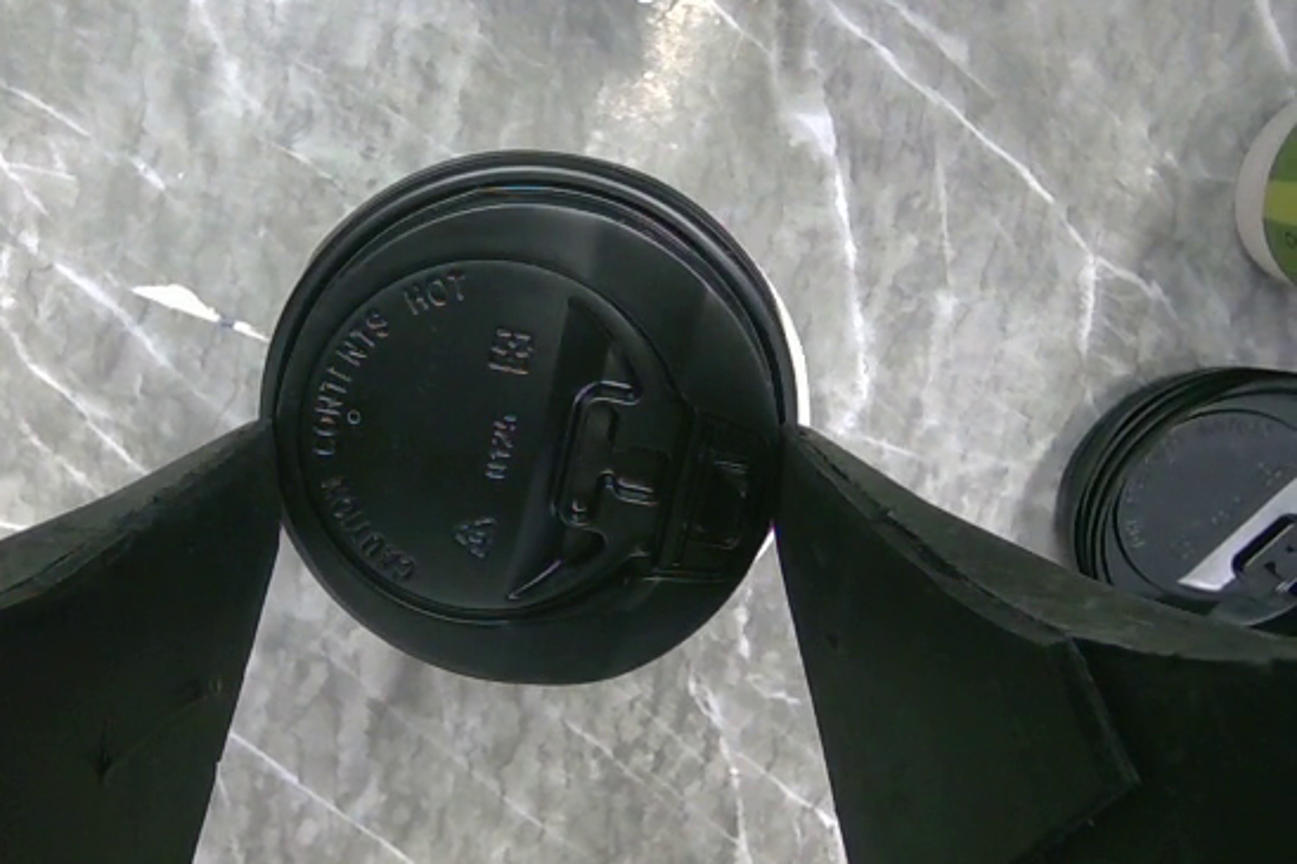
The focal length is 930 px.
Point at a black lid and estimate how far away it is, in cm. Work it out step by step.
Pixel: (531, 396)
Endpoints: (466, 670), (583, 158)
Size in pixels = sqrt((583 - 466)^2 + (670 - 158)^2) = 525 px
Physical size ≈ 8.5 cm
Distance = focal length * physical size / size in pixels = 930 * 8.5 / 525 = 15.1 cm
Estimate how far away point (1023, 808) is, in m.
0.07
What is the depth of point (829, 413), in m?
0.28
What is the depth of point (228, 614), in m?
0.12
